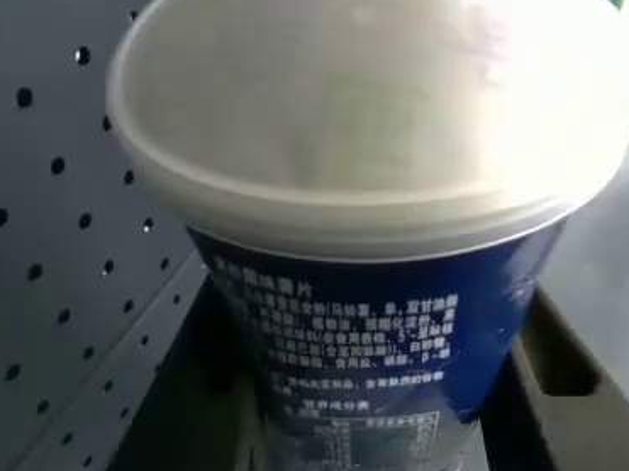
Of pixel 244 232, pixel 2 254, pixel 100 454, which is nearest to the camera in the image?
pixel 244 232

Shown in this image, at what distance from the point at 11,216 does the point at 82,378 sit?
0.271ft

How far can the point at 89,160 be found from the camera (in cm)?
19.0

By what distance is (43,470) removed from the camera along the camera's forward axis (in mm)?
214

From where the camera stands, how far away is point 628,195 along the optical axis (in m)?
0.344

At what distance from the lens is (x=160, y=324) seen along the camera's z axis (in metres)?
0.262

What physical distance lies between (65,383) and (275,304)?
18.3 cm

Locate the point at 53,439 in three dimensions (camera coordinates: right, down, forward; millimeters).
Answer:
(-102, 80, 215)

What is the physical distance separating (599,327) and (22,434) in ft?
0.868

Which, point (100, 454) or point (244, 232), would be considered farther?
point (100, 454)

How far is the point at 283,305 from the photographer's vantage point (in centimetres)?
6.4

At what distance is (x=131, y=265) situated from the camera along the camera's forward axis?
230 mm

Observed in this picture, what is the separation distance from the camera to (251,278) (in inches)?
2.48

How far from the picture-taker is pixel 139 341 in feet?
0.823

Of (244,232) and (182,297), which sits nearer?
(244,232)

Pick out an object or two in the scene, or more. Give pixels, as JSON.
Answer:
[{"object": "blue chip can", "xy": [373, 258]}]

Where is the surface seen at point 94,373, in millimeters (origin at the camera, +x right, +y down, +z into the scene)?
(-91, 57, 228)
